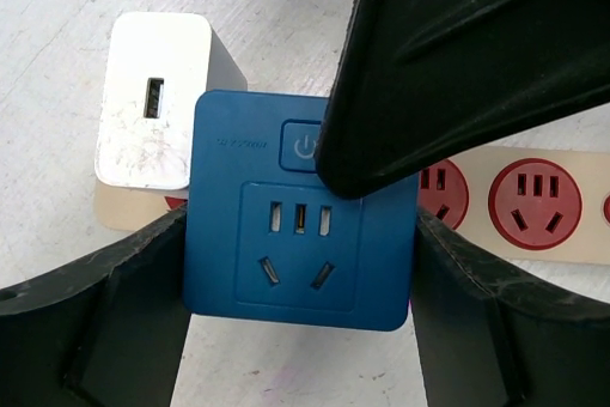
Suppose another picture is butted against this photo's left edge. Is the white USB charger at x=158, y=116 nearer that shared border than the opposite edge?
yes
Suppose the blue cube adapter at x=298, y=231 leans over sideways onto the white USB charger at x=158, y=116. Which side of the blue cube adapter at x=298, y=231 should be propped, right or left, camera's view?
left
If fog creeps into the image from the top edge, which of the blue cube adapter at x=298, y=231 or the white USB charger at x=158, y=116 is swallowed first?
the white USB charger
